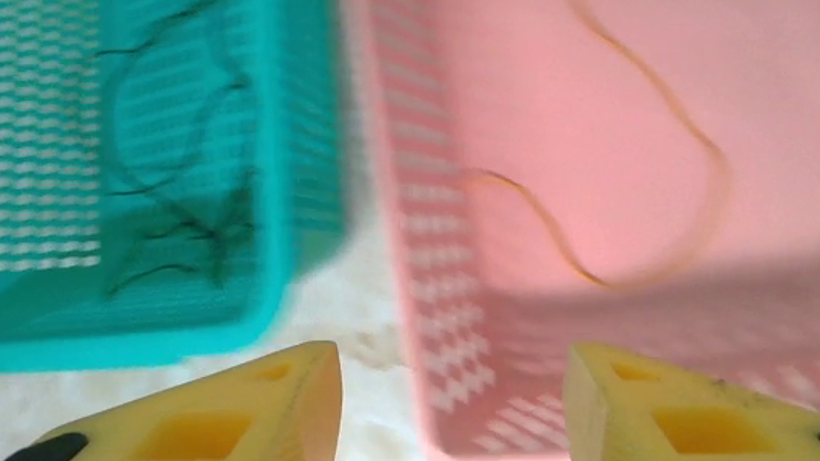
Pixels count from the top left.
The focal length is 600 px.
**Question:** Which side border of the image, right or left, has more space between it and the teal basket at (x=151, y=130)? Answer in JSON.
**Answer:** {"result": "right"}

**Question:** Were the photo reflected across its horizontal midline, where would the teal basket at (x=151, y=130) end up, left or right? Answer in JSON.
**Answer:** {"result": "left"}

